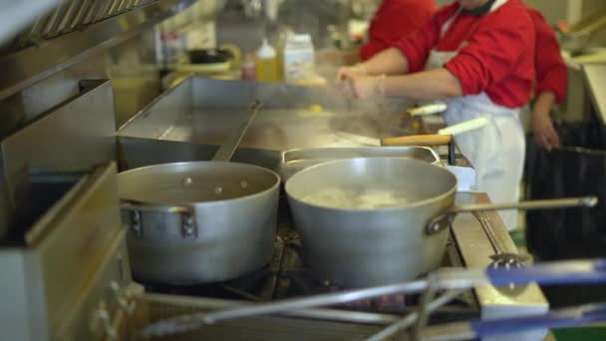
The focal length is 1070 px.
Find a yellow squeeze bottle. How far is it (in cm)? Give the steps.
Location: (267, 63)
Edge pixels: (264, 39), (268, 81)
Size in the image = sqrt((268 - 264)**2 + (81 - 39)**2) = 42 px
Physical size ~ 18.0 cm
Depth = focal length * physical size / size in the image = 1070 * 18.0 / 42 = 458.6 cm
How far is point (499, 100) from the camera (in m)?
3.976
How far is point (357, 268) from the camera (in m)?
2.158
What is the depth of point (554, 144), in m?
4.780
